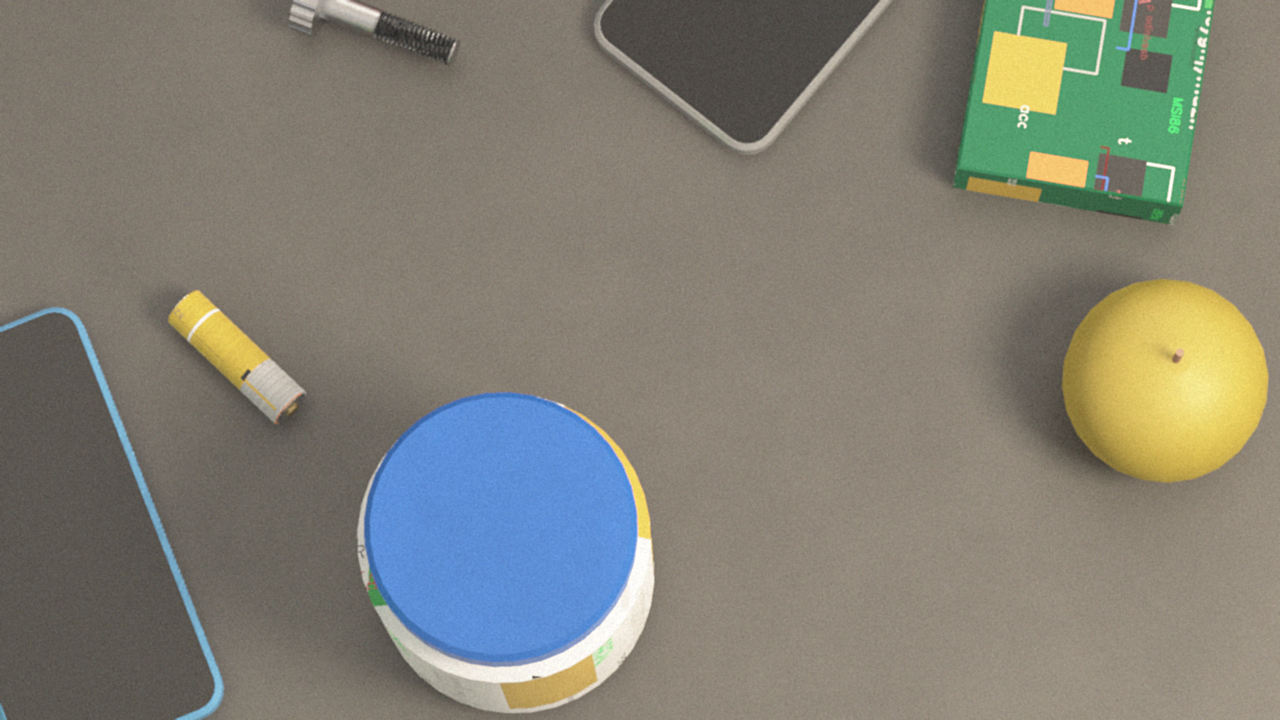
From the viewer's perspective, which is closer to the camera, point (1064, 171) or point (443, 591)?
point (443, 591)

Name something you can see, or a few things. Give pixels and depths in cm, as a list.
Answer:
- bolt [373, 26]: 123.7 cm
- battery [237, 357]: 121.4 cm

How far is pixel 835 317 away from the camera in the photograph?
1228mm

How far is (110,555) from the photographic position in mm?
1207

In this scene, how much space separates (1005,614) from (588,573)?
16.3 cm

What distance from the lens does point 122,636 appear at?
1.201 meters

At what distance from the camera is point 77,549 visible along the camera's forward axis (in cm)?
120.7

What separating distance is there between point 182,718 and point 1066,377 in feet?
0.988

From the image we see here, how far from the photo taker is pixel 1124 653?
47.31 inches

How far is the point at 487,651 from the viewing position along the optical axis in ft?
3.635

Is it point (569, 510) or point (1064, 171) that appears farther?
point (1064, 171)

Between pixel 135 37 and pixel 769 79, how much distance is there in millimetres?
213

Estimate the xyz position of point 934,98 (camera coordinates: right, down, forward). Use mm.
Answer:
(98, -87, 1244)

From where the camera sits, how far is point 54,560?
1207mm

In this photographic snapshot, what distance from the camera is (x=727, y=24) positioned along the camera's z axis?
124.2 cm

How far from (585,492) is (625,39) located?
19.2 centimetres

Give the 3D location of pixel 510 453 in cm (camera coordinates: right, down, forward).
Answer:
(-3.9, 2.8, 112.1)
